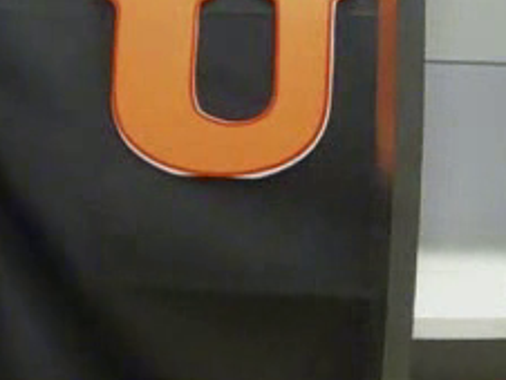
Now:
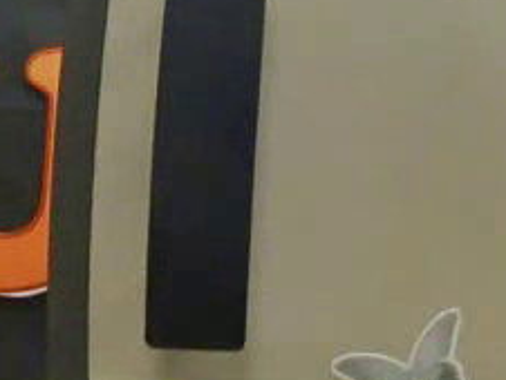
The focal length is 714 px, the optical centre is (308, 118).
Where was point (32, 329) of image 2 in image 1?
[277, 206]
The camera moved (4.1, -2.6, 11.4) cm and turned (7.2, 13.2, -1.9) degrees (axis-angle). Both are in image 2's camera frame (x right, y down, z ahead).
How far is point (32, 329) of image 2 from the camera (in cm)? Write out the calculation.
Match in image 1: (277, 206)
Lens distortion: too large to triangulate
Depth by eye ≈ 60.8 cm
